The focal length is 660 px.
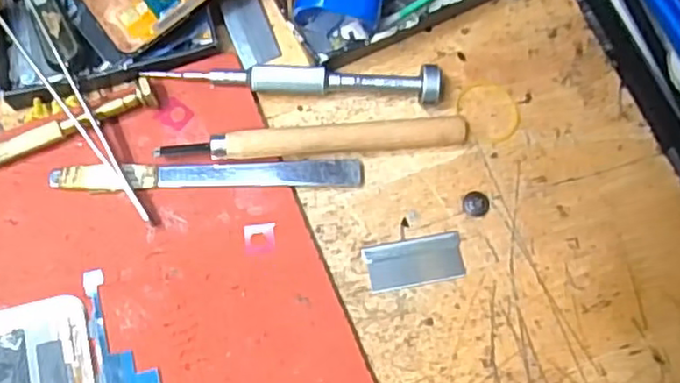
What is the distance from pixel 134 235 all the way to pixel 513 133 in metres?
0.165

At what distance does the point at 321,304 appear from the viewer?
25.8 centimetres

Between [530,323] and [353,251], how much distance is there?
0.074 meters

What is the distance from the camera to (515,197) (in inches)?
10.98

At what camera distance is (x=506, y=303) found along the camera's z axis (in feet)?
0.871

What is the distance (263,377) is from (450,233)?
9.5cm

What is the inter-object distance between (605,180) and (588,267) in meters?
0.039

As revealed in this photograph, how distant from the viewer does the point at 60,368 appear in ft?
0.800

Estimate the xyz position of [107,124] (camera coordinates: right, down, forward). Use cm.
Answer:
(-10.0, -2.9, 27.7)

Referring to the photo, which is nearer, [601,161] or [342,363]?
[342,363]

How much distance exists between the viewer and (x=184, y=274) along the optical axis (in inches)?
10.23

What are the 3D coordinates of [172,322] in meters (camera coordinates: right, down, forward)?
(-0.066, 0.051, 0.253)

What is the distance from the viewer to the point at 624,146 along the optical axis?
0.940 ft

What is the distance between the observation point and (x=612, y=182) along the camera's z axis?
0.282m

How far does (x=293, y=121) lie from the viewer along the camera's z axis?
0.942ft

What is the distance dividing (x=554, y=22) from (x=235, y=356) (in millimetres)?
203

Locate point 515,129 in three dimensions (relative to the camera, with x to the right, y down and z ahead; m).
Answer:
(0.075, -0.027, 0.288)

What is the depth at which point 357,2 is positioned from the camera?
0.268 meters

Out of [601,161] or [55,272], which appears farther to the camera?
[601,161]
